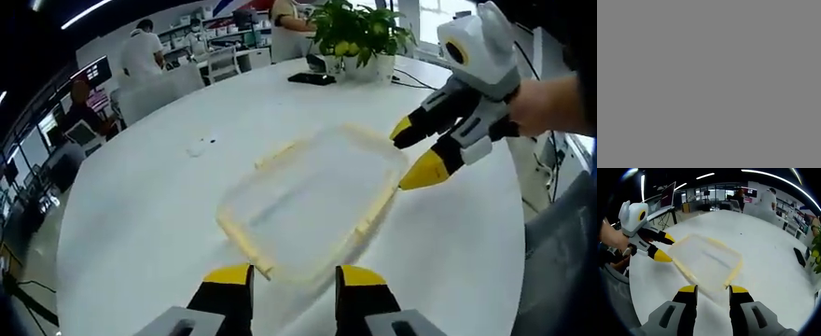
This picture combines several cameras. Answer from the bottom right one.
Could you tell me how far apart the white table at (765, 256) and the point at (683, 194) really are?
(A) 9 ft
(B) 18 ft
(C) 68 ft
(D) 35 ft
B
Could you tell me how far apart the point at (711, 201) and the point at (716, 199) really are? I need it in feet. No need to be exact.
1 ft
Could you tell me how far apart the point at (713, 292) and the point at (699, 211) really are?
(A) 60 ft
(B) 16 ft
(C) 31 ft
B
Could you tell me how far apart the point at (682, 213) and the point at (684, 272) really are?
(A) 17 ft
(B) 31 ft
A
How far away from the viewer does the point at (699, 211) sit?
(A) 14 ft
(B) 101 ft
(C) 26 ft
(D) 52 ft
A
